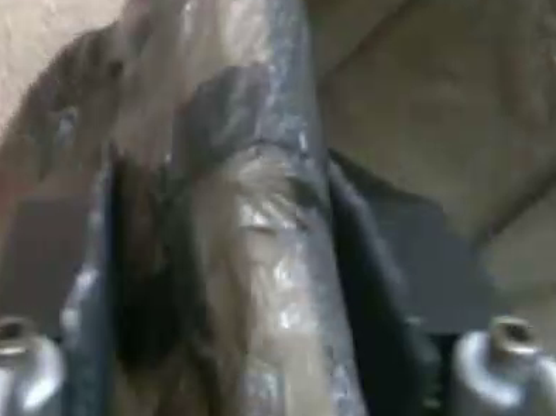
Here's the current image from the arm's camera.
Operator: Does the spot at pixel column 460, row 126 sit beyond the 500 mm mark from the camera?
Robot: No.
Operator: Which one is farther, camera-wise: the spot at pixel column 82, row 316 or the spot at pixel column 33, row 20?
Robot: I think the spot at pixel column 33, row 20.
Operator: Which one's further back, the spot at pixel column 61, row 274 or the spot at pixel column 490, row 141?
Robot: The spot at pixel column 490, row 141 lies farther out.
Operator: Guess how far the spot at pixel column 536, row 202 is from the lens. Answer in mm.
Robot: 237 mm or so.
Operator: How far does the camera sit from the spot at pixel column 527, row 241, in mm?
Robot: 241 mm or so.
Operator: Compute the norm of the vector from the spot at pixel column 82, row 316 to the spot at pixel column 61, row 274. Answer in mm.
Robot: About 7 mm, straight-line.
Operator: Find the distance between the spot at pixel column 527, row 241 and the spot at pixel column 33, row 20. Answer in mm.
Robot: roughly 287 mm
